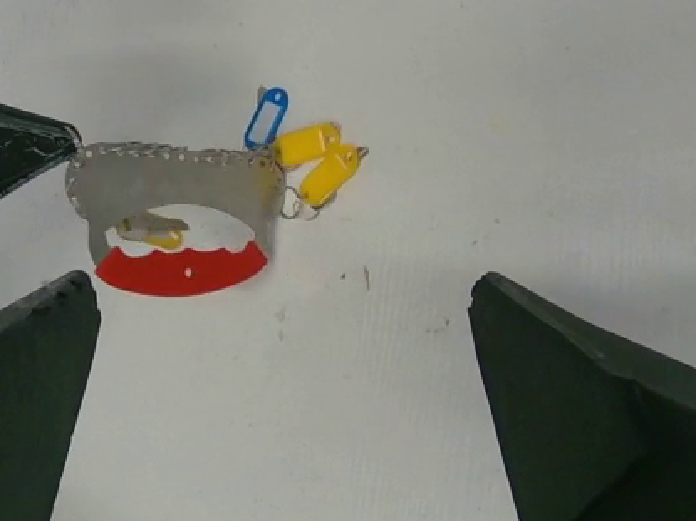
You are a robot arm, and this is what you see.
Which of point (663, 247) and point (348, 369) is at the front, depth-wise? point (663, 247)
Say the depth of point (522, 32). (in mm) Roughly is fine. Number only. 366
Is point (681, 92) less than 700 millimeters away from where the picture was taken? yes
From where the camera stands, is point (341, 391) or point (98, 126) closer? point (341, 391)
Need depth of point (680, 91) from the camera. (in mm) Roughly is fine. Number only. 326
Calculate the distance from point (681, 92) to point (522, 32). (in mm) Roughly is fine. Number only. 89
